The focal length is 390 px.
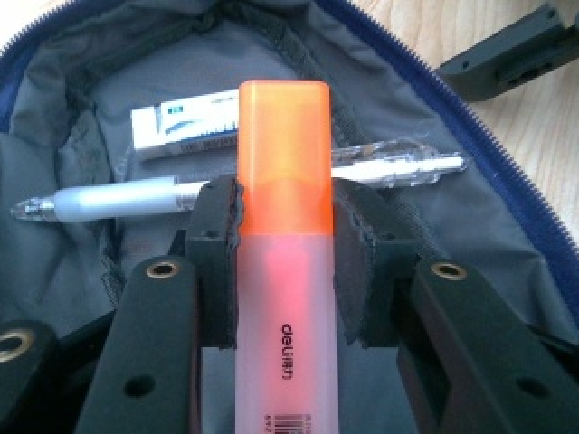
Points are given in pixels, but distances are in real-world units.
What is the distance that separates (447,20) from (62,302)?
0.20m

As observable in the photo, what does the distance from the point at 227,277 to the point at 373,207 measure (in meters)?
0.04

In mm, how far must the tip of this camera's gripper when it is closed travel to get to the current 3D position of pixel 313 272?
22

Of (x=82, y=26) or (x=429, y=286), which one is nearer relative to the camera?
(x=429, y=286)

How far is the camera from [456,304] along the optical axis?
0.07 meters

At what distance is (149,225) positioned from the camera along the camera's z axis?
137 mm

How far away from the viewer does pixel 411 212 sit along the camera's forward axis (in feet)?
0.44

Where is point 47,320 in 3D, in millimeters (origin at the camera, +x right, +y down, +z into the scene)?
(-73, 31, 112)

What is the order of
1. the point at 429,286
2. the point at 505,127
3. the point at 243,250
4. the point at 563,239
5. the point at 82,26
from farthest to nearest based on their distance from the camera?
the point at 505,127 > the point at 82,26 > the point at 563,239 > the point at 243,250 > the point at 429,286

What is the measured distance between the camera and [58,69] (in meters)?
0.14

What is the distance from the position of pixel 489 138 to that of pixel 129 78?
0.14 metres

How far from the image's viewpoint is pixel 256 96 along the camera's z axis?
0.10 meters

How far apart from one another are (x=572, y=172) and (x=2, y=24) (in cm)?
26.2

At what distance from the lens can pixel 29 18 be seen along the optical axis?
18.4cm

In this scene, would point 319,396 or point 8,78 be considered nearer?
point 319,396

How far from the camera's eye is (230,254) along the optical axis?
7.7cm

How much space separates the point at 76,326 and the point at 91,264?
0.02 meters

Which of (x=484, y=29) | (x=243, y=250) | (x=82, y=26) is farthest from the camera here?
(x=484, y=29)

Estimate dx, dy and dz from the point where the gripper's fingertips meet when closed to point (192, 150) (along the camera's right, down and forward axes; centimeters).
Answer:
(-3.7, -2.7, 3.3)

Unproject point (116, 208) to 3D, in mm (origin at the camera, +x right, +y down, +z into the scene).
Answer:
(-55, -3, 121)

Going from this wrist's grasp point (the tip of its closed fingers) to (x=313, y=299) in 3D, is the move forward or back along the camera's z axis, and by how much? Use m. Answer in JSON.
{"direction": "back", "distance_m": 0.020}

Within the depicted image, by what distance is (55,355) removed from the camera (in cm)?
5.6

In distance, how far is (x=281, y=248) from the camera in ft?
0.31

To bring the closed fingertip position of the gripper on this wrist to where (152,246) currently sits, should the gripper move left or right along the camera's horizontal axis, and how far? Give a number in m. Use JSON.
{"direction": "left", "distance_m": 0.049}

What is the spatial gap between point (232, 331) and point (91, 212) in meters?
0.07

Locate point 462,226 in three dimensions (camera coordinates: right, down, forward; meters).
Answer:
(0.056, 0.003, 0.132)

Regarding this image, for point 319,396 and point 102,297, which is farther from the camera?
point 102,297
